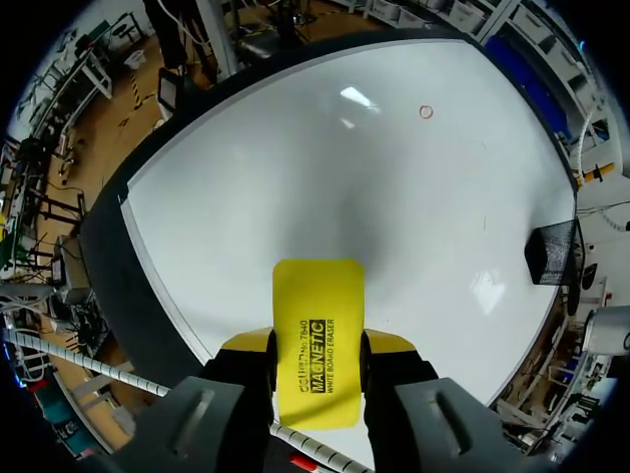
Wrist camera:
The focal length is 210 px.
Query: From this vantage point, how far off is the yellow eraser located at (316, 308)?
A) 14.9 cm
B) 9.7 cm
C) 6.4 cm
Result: B
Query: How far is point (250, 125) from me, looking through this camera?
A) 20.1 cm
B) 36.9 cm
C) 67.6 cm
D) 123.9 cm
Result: A
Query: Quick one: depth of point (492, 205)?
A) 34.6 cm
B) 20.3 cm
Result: B
